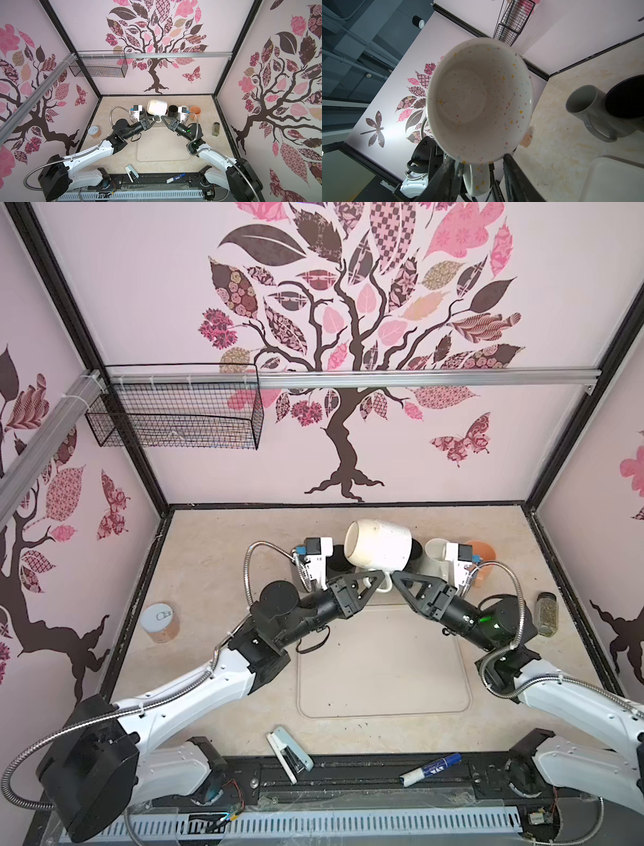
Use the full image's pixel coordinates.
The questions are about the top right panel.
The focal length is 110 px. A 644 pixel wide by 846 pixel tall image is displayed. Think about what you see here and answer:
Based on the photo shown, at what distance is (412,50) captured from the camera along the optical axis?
79.5 centimetres

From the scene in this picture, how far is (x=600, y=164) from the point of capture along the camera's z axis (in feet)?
0.91

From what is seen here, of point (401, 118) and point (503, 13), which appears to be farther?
point (401, 118)

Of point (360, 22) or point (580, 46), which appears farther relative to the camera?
point (360, 22)

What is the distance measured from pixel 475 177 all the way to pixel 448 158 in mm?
34

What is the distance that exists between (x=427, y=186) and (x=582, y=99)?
41.2 cm

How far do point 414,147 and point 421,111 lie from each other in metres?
0.21

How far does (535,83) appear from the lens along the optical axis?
80.9 centimetres

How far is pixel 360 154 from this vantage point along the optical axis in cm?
68.3

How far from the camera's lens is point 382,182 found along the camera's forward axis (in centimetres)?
72.8

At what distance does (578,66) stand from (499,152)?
673 mm

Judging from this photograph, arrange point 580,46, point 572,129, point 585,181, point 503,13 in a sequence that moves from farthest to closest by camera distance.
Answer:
point 503,13 → point 580,46 → point 572,129 → point 585,181

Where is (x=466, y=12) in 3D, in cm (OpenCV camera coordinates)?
(-7.6, -51.3, 74.1)

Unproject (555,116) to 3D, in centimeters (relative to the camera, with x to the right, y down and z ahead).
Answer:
(35.2, 8.9, 51.4)

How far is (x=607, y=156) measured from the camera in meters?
0.28

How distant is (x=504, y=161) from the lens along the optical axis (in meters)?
0.09

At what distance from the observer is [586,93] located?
306 mm

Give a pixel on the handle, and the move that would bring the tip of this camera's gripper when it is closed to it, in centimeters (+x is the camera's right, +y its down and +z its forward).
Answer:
(477,177), offset (0.1, 1.8, 0.6)
